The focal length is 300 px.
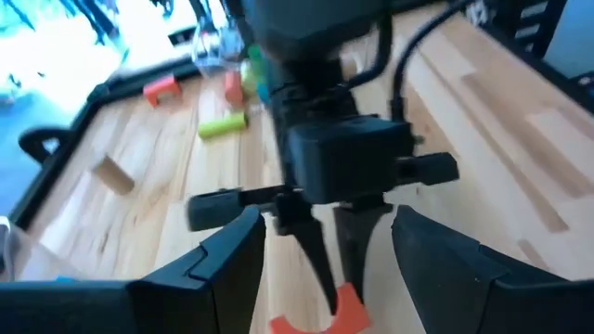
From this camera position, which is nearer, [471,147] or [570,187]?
[570,187]

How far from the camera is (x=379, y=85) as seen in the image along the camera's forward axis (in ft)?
1.447

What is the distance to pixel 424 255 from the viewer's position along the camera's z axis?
8.2cm

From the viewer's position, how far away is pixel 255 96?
508mm

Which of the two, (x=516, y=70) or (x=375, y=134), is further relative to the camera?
(x=516, y=70)

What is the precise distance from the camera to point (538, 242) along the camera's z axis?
247 millimetres

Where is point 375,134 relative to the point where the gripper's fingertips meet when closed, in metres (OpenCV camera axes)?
(0.025, -0.035, 0.029)

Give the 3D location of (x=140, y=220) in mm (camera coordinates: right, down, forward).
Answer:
(-206, 65, 387)

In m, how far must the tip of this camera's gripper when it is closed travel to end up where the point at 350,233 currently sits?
0.096

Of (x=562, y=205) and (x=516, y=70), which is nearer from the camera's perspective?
(x=562, y=205)

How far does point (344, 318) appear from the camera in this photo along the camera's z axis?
19.7 cm

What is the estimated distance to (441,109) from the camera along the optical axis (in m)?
0.376

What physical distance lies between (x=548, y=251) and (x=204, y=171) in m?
0.383

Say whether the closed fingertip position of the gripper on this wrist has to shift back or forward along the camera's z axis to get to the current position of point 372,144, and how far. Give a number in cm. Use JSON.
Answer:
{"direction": "forward", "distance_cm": 2.9}

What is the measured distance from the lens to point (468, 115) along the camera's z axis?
35.8 cm

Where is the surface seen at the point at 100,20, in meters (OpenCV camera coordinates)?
(-2.388, -1.789, 3.562)

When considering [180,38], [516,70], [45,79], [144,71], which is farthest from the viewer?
[45,79]

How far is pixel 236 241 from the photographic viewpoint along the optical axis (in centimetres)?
7.6

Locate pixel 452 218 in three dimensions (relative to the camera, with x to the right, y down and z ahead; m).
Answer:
(0.143, 0.046, 0.281)

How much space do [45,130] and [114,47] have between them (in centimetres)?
369.2

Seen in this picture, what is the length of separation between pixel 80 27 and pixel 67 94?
1095mm

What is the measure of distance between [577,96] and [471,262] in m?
0.397

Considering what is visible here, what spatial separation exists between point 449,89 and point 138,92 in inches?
23.02

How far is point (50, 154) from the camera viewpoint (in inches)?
20.64

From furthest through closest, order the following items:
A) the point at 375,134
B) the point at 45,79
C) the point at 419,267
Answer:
1. the point at 45,79
2. the point at 375,134
3. the point at 419,267

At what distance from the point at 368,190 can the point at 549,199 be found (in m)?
0.232

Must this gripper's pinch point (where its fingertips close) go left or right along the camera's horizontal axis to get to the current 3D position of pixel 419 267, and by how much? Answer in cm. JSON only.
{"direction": "right", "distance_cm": 2.4}
